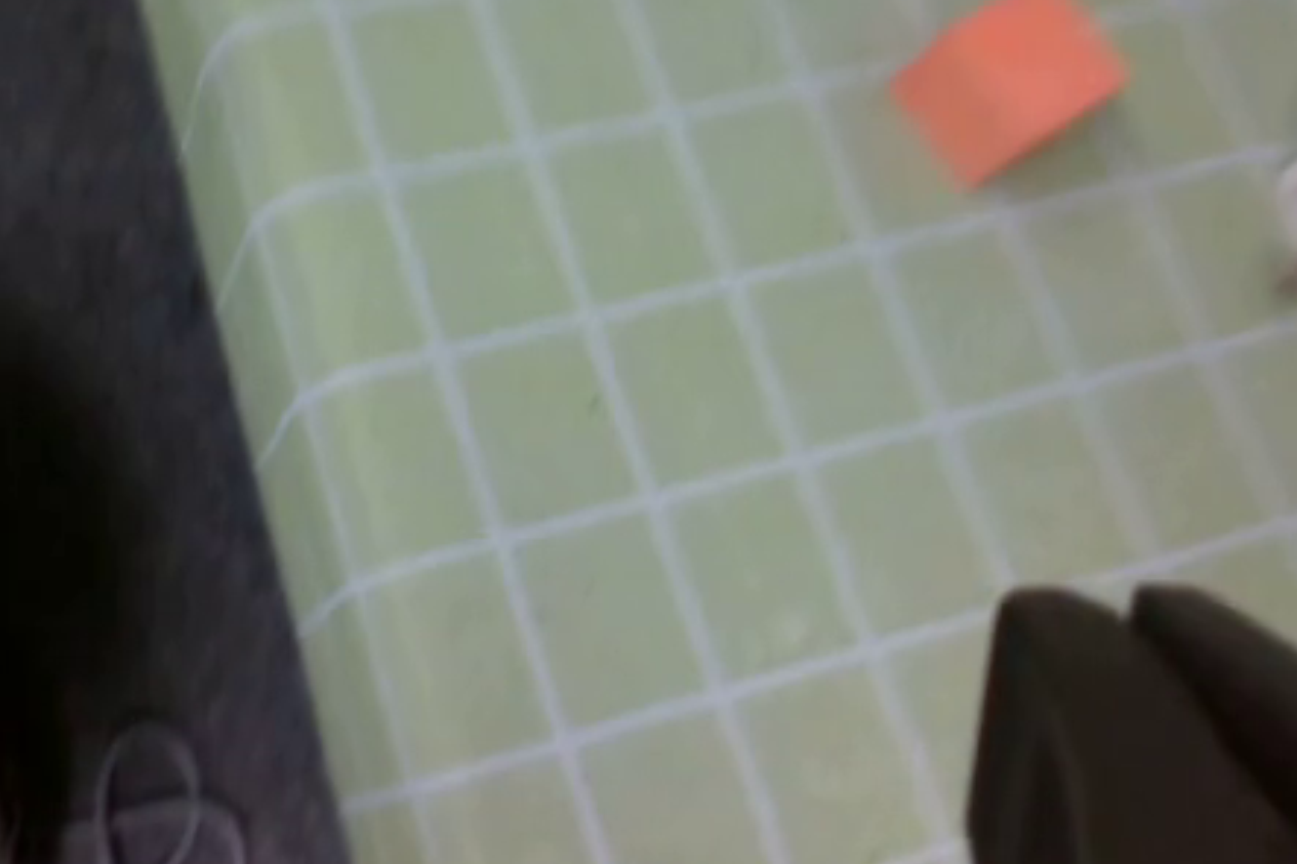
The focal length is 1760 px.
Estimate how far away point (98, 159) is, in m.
1.139
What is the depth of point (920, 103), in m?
0.470
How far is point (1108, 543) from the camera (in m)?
0.448
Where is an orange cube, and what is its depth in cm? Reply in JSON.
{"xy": [1017, 71], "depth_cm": 44.6}
